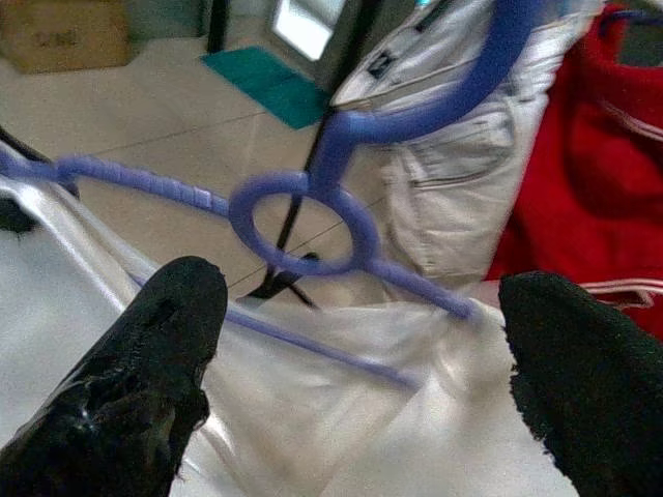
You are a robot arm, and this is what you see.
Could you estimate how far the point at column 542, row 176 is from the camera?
18.4 inches
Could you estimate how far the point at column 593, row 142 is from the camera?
17.0 inches
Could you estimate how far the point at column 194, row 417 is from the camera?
3.0 inches
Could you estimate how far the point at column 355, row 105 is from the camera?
19.7 inches
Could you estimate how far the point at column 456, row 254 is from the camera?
18.4 inches
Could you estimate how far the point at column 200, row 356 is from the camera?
3.2 inches
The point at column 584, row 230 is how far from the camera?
16.1 inches
